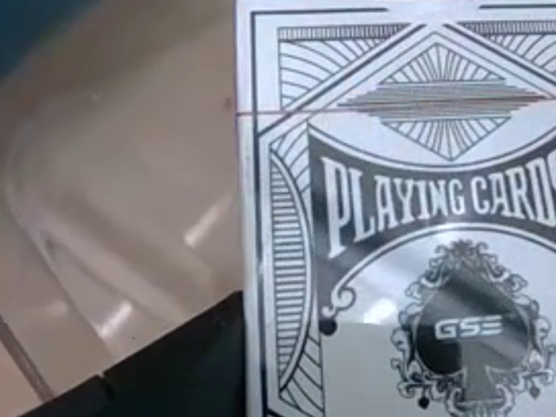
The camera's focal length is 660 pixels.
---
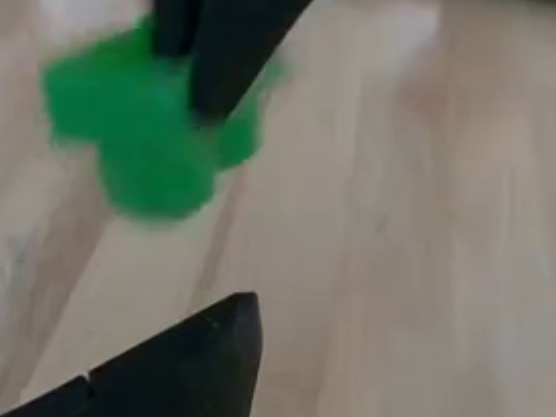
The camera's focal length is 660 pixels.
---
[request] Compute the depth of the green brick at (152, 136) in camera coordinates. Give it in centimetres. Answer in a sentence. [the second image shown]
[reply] The green brick at (152, 136) has a depth from the camera of 14.8 centimeters.
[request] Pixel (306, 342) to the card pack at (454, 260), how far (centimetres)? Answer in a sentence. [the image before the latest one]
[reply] The actual distance between pixel (306, 342) and the card pack at (454, 260) is close to 2.5 centimeters.
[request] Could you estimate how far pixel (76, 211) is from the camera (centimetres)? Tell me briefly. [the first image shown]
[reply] The camera's distance to pixel (76, 211) comes out to 22.2 centimeters.
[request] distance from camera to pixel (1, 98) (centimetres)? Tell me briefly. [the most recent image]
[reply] Looking through the camera, pixel (1, 98) is about 33.1 centimeters away.
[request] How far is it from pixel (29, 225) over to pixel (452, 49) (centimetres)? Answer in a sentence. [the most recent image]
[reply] The actual distance between pixel (29, 225) and pixel (452, 49) is close to 25.2 centimeters.
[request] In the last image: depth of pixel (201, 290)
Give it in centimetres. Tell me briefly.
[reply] Looking through the camera, pixel (201, 290) is about 25.5 centimeters away.
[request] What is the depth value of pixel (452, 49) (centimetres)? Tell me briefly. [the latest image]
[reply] The z-distance from the camera to pixel (452, 49) is 38.9 centimeters.
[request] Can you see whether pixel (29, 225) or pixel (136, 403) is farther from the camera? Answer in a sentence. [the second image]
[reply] Depth comparison of pixel (29, 225) and pixel (136, 403): the farther is pixel (29, 225).
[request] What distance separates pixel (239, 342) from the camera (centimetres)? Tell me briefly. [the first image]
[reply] Measured from the camera, pixel (239, 342) is 9.3 centimeters away.
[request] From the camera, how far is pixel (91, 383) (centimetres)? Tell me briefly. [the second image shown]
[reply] Looking through the camera, pixel (91, 383) is about 7.7 centimeters away.
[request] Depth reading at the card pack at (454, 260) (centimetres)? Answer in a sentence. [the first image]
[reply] From where the picture was taken, the card pack at (454, 260) is about 9.8 centimeters away.
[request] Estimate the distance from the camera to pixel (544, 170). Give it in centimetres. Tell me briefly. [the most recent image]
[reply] Pixel (544, 170) has a depth from the camera of 31.4 centimeters.
